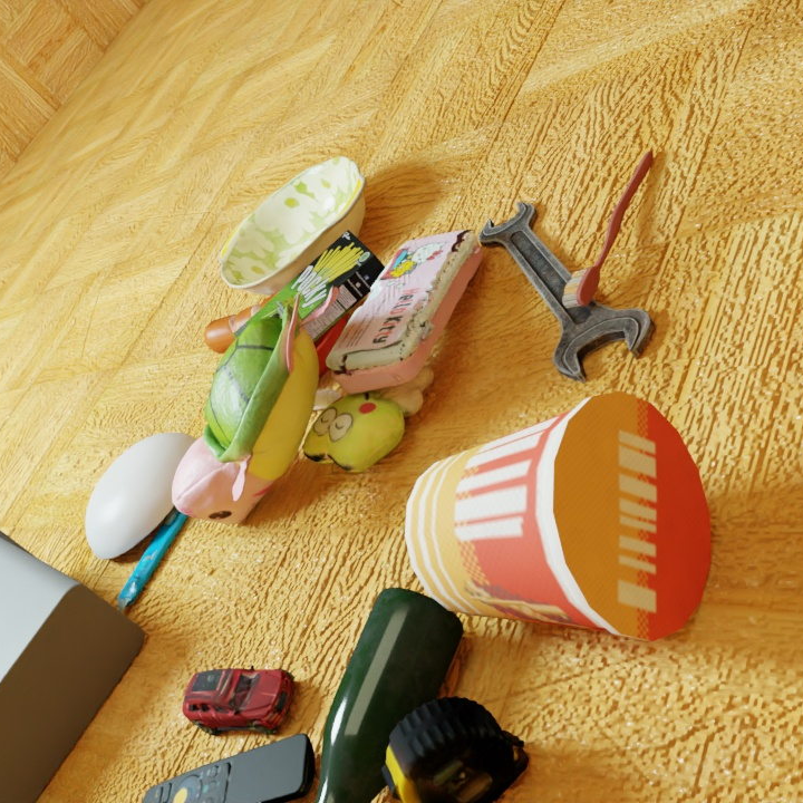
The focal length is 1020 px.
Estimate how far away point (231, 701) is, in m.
0.684
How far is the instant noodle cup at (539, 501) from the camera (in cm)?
56.2
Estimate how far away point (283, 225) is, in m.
1.077
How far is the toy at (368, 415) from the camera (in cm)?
80.9
